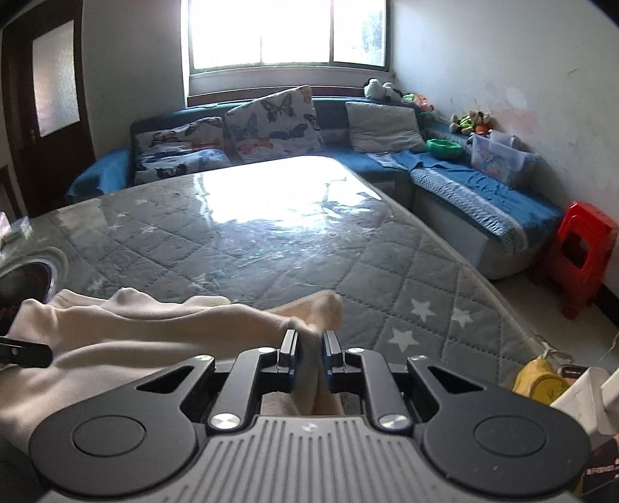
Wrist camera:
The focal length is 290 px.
farther one between the spot at pixel 316,82 and the spot at pixel 223,166:
spot at pixel 316,82
the spot at pixel 447,91 distance from viewpoint (m):
1.9
the spot at pixel 412,42 distance from the spot at pixel 316,82 (m):
1.1
